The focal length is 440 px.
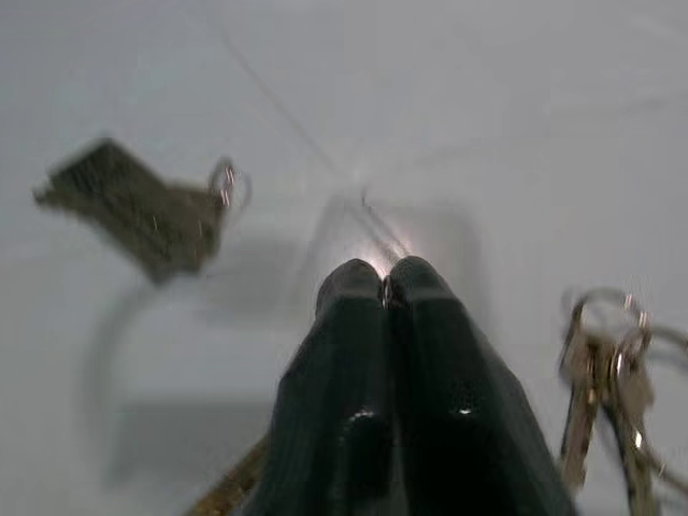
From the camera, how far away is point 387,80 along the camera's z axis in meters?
0.164

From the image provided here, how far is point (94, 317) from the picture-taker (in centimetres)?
9.9

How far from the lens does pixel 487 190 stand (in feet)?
0.450

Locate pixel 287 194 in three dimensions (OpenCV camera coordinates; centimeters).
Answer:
(-1.6, -1.7, 12.6)

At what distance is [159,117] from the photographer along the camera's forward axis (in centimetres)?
13.6

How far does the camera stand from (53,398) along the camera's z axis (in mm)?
89

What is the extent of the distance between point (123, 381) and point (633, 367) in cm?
11.9

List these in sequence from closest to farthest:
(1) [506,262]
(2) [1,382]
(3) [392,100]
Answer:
(2) [1,382] < (1) [506,262] < (3) [392,100]

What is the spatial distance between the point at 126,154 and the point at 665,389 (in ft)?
0.505

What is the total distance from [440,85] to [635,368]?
0.116 m

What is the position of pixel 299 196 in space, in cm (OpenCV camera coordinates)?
(-1.3, -1.7, 12.6)

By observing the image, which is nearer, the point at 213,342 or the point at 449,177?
the point at 213,342

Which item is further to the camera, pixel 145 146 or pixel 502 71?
pixel 502 71

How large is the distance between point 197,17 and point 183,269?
11.9 cm

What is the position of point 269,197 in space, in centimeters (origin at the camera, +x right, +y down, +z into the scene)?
(-2.1, -1.6, 12.4)

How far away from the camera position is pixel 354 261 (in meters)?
0.115

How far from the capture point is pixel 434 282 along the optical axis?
9.4 cm

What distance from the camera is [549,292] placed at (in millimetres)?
116

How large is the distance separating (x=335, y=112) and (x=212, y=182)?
5.2 cm

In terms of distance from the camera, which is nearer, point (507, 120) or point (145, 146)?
point (145, 146)

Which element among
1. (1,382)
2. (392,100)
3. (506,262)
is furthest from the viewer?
(392,100)

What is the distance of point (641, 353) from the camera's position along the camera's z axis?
0.356 feet

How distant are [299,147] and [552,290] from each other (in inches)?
3.36
